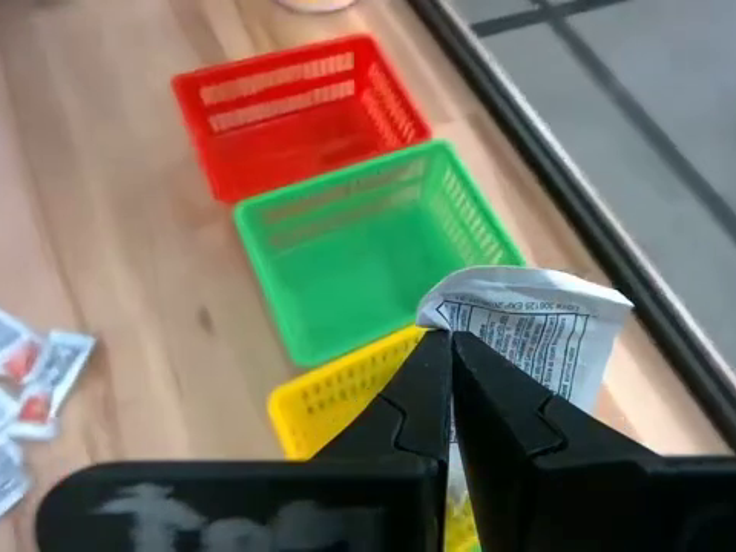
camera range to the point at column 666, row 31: 74.1 inches
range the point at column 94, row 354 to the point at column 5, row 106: 8.7 inches
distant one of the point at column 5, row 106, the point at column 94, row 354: the point at column 5, row 106
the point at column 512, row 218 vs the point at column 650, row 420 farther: the point at column 512, row 218
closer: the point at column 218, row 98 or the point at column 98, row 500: the point at column 98, row 500
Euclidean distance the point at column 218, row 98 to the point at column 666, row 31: 84.9 inches
